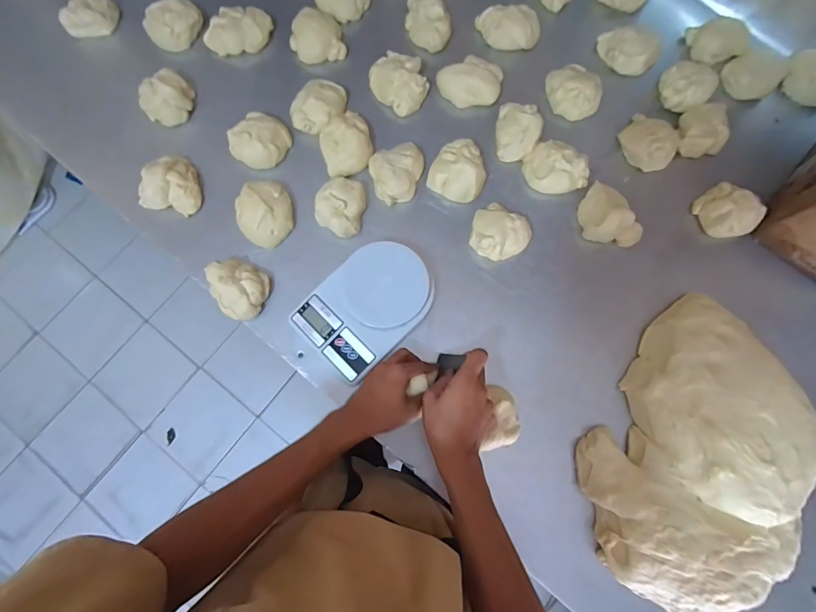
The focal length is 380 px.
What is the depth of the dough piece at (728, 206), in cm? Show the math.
Edge pixels: (704, 231), (754, 194)
True span: about 10.6 cm
Span in pixels = sqrt((754 - 704)^2 + (231 - 194)^2) = 62 px
Depth = focal length * true span / span in pixels = 380 * 10.6 / 62 = 65.0 cm
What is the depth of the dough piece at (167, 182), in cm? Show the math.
Edge pixels: (138, 186), (201, 186)
True span: about 10.6 cm
Span in pixels = 201 - 138 = 63 px
Depth = focal length * true span / span in pixels = 380 * 10.6 / 63 = 63.9 cm
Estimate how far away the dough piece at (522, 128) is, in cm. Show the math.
Edge pixels: (514, 102), (514, 162)
True span: about 10.3 cm
Span in pixels = 162 - 102 = 60 px
Depth = focal length * true span / span in pixels = 380 * 10.3 / 60 = 65.2 cm
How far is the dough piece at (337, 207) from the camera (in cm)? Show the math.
Edge pixels: (342, 176), (342, 238)
True span: about 10.2 cm
Span in pixels = 238 - 176 = 62 px
Depth = focal length * true span / span in pixels = 380 * 10.2 / 62 = 62.5 cm
